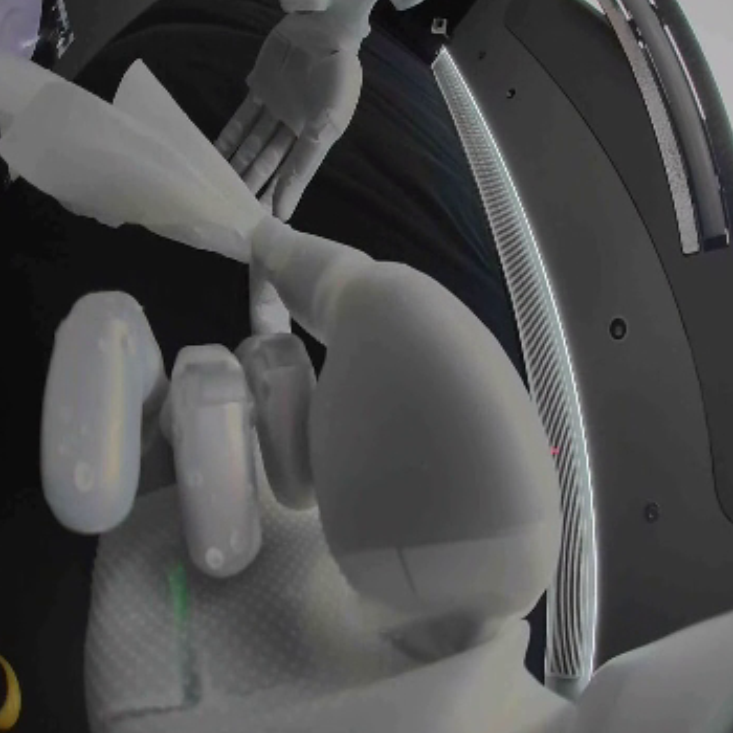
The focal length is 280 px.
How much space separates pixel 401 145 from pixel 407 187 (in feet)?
0.72

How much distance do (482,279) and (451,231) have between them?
0.775 feet

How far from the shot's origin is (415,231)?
1.01m

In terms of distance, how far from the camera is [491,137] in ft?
4.71

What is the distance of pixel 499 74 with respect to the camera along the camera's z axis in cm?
135.9

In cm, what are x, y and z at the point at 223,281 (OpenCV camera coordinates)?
(-29.1, -13.5, 51.4)

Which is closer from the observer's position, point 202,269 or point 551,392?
point 202,269

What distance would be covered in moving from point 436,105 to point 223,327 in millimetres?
1872

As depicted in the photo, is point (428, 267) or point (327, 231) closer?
point (327, 231)

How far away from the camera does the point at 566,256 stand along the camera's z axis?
1.12 meters

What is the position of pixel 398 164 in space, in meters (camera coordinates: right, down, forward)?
(0.152, -0.671, 1.060)

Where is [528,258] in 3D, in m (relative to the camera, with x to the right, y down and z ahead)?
(0.830, -0.407, 1.267)

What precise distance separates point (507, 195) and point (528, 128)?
361 millimetres

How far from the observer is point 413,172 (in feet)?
3.65

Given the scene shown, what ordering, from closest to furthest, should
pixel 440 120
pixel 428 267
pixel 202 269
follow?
pixel 202 269 → pixel 428 267 → pixel 440 120

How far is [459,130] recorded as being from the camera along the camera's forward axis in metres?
1.63

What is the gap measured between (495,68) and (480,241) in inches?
44.14

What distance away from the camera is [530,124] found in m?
1.22

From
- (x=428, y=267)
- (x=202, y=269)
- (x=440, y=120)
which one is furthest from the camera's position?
(x=440, y=120)

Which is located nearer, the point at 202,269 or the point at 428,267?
the point at 202,269

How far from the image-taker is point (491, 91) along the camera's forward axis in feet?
4.66

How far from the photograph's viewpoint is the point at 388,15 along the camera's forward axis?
4.878 ft

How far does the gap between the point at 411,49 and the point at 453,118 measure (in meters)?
0.68
